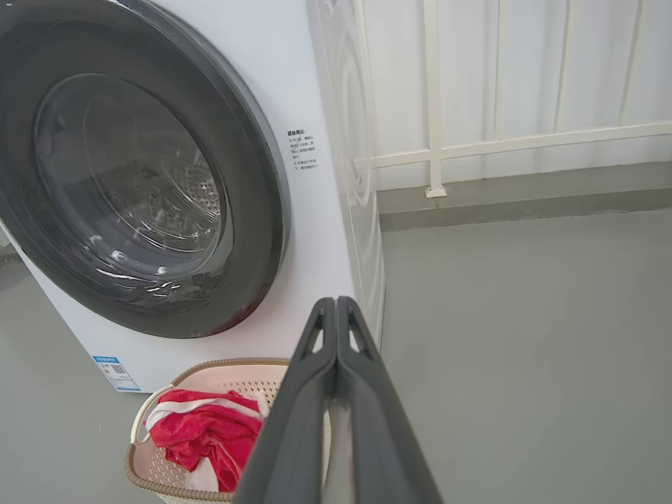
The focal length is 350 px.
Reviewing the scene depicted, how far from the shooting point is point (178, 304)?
54.1 centimetres

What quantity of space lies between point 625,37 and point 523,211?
2.052 ft

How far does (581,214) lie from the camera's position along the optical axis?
1189 mm

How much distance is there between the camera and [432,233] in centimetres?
127.9

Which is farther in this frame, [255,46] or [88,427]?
[88,427]

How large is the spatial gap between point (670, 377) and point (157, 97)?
3.044 ft

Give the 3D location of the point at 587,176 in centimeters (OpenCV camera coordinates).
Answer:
(91.7, -27.4, 129.3)

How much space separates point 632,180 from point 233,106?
4.515ft

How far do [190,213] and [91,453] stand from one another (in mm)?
576

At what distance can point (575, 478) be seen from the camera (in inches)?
18.91

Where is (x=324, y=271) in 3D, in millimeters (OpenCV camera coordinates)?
(-19, 29, 504)

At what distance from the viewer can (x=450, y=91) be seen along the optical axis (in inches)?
52.90

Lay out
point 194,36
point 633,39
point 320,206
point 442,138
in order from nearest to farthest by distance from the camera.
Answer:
point 194,36 → point 320,206 → point 633,39 → point 442,138

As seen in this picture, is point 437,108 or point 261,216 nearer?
point 261,216

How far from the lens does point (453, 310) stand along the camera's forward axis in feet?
2.861

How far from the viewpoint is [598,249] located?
0.999 m

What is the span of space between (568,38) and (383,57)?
588mm

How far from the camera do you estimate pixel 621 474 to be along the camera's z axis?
0.473 m

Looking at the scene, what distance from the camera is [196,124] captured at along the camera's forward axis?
40.2 cm

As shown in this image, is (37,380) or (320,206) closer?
(320,206)

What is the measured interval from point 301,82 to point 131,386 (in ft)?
2.439

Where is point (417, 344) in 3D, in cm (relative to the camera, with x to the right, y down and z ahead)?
(18.6, 21.5, 78.5)

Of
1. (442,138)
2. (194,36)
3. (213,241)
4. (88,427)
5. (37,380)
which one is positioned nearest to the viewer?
(194,36)
